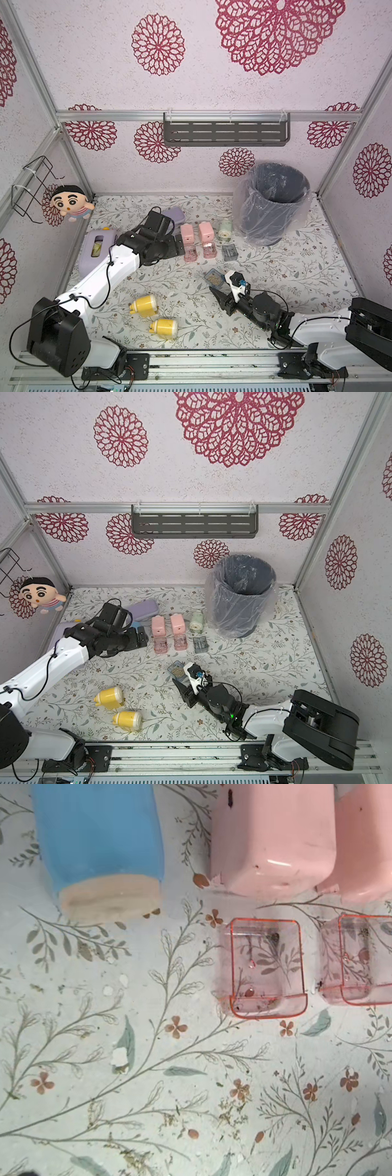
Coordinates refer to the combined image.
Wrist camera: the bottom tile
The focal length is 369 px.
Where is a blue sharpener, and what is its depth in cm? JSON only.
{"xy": [95, 825], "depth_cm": 15.7}
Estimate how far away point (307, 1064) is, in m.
0.276
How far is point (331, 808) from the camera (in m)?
0.196
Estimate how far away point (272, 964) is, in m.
0.269
